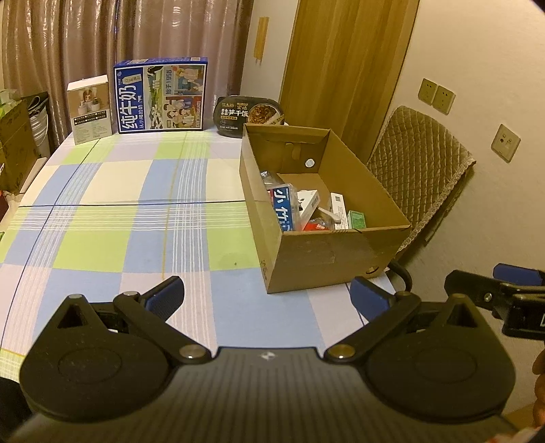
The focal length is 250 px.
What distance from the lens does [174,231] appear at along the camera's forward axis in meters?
0.438

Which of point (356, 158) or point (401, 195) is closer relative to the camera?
point (356, 158)

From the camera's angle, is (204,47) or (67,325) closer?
(67,325)

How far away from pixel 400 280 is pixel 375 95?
79.4 cm

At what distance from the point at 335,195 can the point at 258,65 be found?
0.905 metres

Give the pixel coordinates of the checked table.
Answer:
(102, 218)

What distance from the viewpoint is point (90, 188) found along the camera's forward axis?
0.479 metres

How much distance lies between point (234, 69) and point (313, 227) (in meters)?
1.417

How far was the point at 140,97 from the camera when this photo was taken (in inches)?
24.25

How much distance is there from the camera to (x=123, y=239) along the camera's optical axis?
0.401 meters

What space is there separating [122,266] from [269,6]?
46.26 inches

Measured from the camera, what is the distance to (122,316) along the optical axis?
0.249ft

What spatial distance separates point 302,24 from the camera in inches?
25.87

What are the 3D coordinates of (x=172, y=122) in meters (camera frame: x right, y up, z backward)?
(-0.290, 0.288, -0.702)

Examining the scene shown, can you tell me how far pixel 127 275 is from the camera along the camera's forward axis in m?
0.350

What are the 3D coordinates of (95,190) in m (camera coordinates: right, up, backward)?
(-0.389, 0.059, -0.477)

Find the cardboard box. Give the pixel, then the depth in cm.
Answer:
(324,252), 32.6 cm

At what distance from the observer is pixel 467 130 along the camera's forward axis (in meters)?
0.601

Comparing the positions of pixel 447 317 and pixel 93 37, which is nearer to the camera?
pixel 447 317

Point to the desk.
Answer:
[136, 218]
